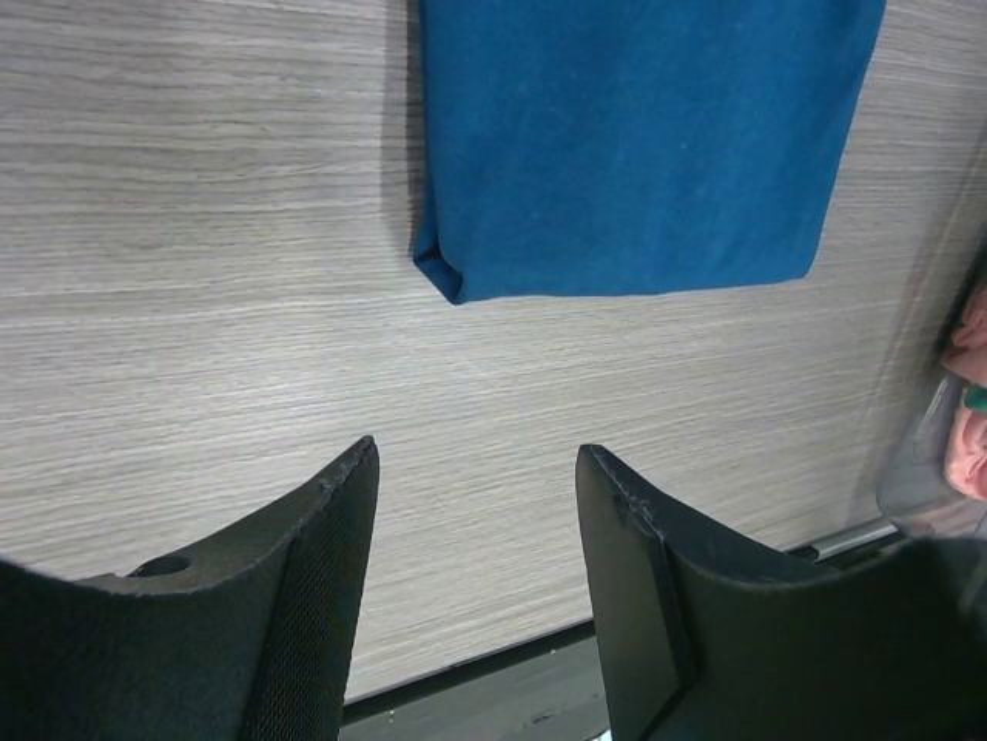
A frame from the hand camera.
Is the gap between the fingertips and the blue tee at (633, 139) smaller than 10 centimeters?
No.
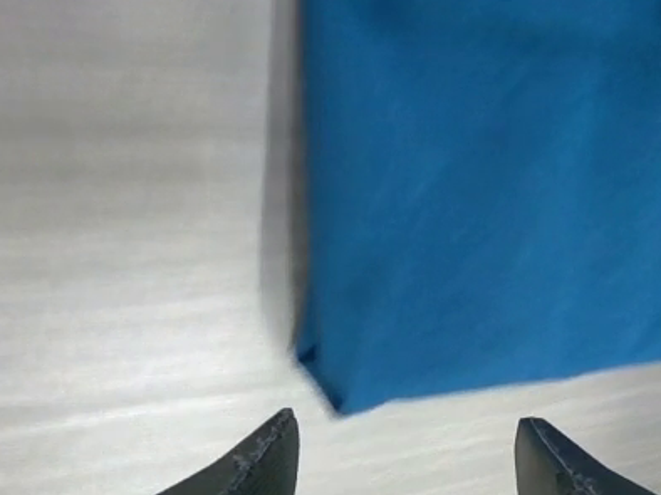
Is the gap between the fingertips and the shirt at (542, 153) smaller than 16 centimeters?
Yes.
